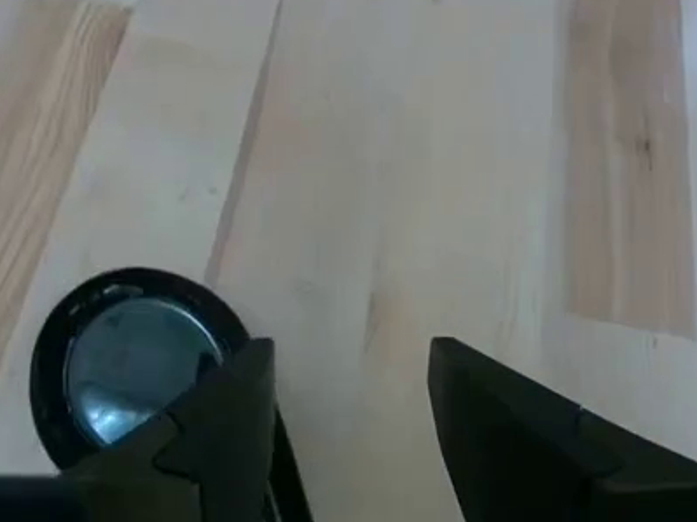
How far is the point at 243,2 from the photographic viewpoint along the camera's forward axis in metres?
0.18

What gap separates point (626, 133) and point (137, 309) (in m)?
0.15

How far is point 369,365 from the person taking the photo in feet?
0.48

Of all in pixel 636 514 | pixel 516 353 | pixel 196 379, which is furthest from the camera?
pixel 516 353

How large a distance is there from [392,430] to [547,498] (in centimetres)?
7.5

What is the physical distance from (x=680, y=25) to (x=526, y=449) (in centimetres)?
18.9

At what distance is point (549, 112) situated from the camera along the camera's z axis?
18.1 cm

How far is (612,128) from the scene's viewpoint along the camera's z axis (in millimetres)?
182

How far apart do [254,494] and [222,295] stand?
2.75 inches

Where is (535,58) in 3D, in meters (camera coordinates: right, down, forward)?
(0.060, -0.065, 0.188)

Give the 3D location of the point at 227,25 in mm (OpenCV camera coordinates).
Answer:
(-38, -75, 177)

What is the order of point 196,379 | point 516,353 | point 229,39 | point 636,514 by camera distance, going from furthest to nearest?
1. point 229,39
2. point 516,353
3. point 196,379
4. point 636,514

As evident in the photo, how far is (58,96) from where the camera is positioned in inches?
6.32

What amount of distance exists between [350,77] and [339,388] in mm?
95

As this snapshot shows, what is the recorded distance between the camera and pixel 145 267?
0.477ft

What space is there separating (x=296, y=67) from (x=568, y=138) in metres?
0.09

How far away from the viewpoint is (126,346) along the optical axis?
0.430ft

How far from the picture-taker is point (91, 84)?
163mm

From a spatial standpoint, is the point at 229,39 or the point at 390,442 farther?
the point at 229,39

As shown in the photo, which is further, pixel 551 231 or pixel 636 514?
pixel 551 231

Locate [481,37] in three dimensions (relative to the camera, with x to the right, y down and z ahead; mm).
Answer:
(43, -73, 188)

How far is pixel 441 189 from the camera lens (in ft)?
0.55
